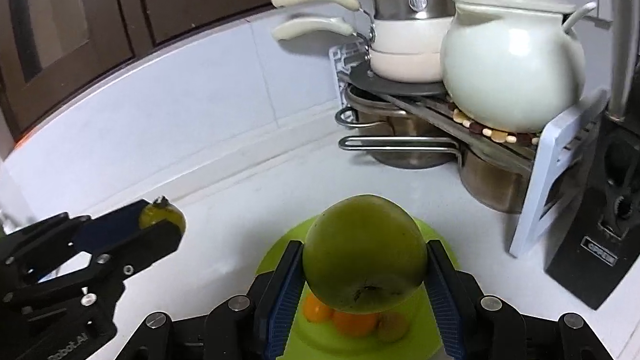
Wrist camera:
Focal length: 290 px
To bring the yellow round fruit at pixel 159,210 toward the large green round fruit at pixel 363,249, should the gripper drag it leftward in the image?

no

Scanning the image from left to right, is the large green round fruit at pixel 363,249 passed before the yellow round fruit at pixel 159,210?

no

